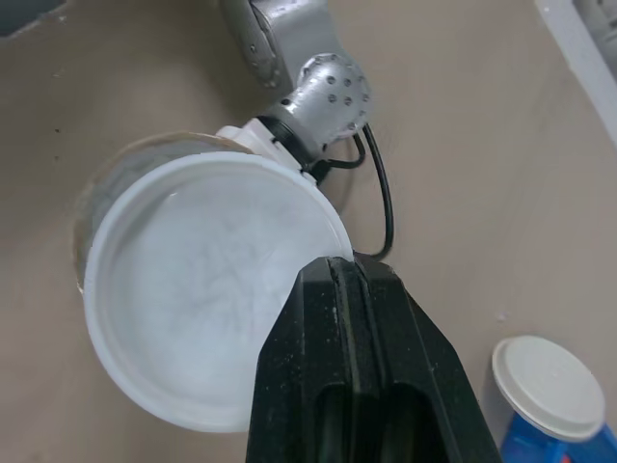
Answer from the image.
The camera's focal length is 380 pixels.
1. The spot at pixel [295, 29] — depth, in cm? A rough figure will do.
22 centimeters.
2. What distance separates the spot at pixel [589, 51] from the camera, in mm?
537 millimeters.
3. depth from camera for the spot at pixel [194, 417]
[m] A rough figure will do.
0.09 meters.
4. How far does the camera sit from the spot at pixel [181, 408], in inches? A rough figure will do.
4 inches.
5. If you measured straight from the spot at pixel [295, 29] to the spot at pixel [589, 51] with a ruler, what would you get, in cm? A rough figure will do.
54 centimeters.
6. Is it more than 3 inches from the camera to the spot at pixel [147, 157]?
Yes.
